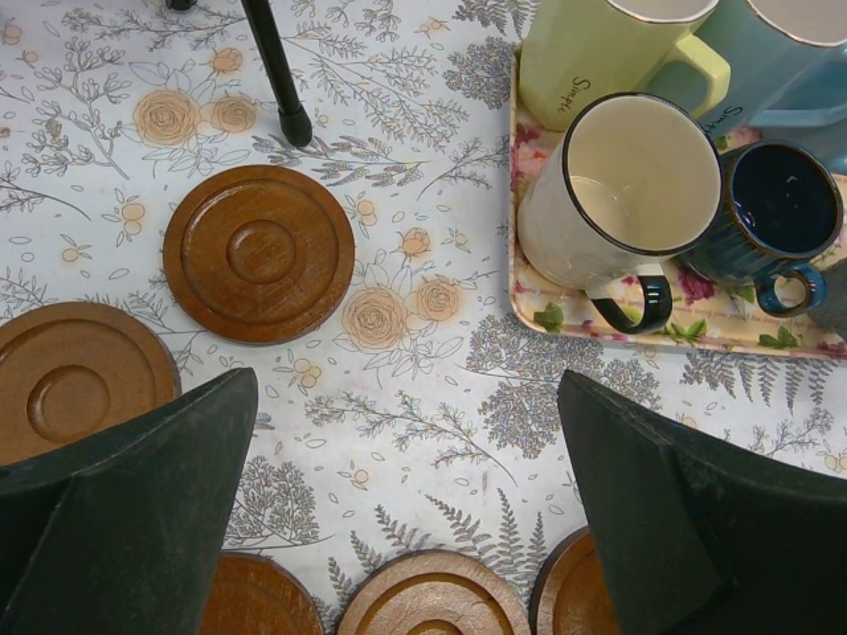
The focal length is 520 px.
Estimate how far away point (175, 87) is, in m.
0.328
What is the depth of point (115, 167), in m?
0.312
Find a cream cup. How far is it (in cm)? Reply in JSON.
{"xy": [622, 185], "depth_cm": 33.5}
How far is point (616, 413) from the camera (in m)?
0.110
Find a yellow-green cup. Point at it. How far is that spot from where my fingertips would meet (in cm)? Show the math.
Where the fingertips would meet: at (408, 385), depth ~ 14.9 cm
Yellow-green cup: at (596, 53), depth ~ 27.9 cm
Forward = object depth - fingertip depth = 27.9 - 14.9 = 13.0 cm
Right of the fingertips ~ 10.1 cm
Down from the fingertips ~ -16.4 cm
Distance = sqrt(forward**2 + right**2 + down**2) = sqrt(13.0**2 + 10.1**2 + (-16.4)**2) = 23.2 cm
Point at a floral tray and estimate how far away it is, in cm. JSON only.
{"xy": [694, 327], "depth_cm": 34.5}
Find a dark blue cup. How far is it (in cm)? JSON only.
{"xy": [781, 207], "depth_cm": 33.1}
